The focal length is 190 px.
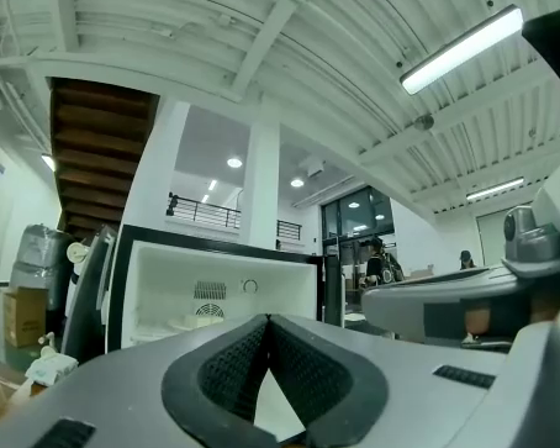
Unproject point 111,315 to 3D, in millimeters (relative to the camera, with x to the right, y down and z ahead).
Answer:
(-266, 147, 212)

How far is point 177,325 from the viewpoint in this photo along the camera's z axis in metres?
0.413

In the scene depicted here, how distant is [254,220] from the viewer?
53.28 inches

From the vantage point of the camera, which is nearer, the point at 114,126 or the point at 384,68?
the point at 384,68

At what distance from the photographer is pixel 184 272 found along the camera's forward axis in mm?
479

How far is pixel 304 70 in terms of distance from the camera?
4.932 feet

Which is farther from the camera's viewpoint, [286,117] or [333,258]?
[286,117]

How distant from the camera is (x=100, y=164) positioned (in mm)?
1664

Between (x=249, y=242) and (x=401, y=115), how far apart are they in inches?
90.04

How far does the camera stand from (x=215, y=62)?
1378 millimetres

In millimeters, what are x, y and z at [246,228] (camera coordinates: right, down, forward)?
(-257, 37, 1392)

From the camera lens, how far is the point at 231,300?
53.5cm

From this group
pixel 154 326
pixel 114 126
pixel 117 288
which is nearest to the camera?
pixel 117 288

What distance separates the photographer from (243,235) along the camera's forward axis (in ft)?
4.617

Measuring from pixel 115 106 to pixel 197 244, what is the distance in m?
2.332

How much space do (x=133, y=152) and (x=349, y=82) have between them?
250.7 centimetres

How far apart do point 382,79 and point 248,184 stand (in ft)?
5.654

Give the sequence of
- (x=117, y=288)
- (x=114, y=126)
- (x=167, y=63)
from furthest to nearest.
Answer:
(x=114, y=126), (x=167, y=63), (x=117, y=288)

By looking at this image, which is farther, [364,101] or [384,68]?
[364,101]

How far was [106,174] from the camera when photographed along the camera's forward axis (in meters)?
1.832

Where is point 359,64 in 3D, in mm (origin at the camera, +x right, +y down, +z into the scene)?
(772, -1496, 1384)

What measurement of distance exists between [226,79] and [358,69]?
1.290 m

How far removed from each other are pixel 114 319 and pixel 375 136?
2.884 metres
